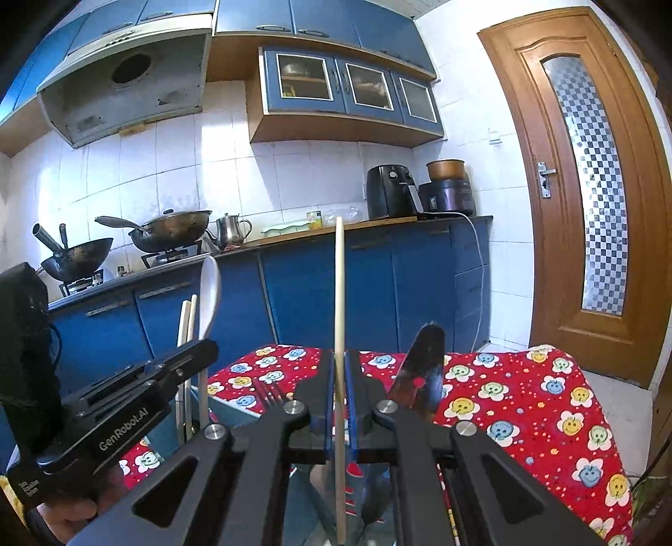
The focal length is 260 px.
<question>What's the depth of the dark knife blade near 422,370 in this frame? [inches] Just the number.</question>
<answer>3.6</answer>
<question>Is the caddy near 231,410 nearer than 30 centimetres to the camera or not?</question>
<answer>Yes.</answer>
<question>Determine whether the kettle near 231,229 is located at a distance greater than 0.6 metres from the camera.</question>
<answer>Yes.</answer>
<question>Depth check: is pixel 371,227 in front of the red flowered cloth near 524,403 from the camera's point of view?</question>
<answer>No.</answer>
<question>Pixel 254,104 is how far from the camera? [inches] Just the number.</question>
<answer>35.1</answer>
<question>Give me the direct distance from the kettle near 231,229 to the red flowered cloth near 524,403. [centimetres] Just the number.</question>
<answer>110.5</answer>
